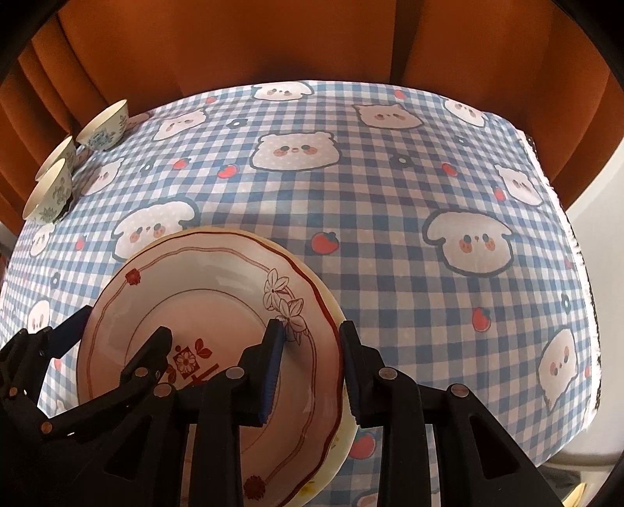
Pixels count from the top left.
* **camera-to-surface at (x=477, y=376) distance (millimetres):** 149
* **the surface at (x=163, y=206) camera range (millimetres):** 228
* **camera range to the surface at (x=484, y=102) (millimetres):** 311
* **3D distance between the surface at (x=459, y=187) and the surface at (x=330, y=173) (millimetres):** 155
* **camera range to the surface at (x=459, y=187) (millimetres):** 233
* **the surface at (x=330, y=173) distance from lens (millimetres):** 239
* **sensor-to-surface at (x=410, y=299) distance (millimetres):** 180
